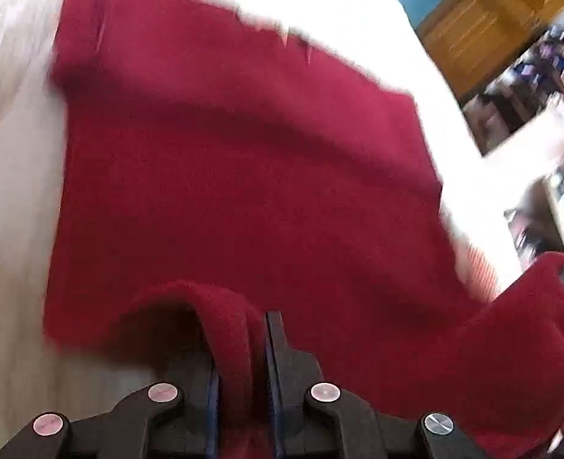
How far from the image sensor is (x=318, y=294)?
0.758ft

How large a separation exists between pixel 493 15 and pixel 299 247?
118.23 inches

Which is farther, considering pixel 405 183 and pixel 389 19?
pixel 389 19

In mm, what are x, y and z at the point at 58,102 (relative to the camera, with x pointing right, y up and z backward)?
(-146, 86, -204)

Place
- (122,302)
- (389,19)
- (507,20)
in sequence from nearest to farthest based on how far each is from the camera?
1. (122,302)
2. (389,19)
3. (507,20)

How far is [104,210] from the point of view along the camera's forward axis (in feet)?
0.594

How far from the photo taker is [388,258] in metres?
0.279

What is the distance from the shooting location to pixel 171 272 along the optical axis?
187 millimetres

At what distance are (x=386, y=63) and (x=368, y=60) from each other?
57mm

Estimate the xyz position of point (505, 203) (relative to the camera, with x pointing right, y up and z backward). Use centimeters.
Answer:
(111.8, 12.9, -160.7)

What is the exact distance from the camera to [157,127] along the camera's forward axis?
22.6 centimetres

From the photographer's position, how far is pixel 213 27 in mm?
310

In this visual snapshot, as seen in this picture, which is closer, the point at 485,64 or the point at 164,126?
the point at 164,126

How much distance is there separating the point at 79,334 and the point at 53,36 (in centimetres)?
23.4

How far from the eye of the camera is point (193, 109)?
0.799 feet

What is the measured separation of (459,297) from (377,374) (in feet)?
0.511

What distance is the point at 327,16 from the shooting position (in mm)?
512

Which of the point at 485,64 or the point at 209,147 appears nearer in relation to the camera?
the point at 209,147

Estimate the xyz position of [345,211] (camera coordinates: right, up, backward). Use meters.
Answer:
(0.048, 0.013, -0.278)

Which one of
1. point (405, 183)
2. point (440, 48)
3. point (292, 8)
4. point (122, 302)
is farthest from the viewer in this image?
point (440, 48)

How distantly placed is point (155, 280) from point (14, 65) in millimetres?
189

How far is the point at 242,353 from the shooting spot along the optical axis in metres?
0.090

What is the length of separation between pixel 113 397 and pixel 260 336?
98mm
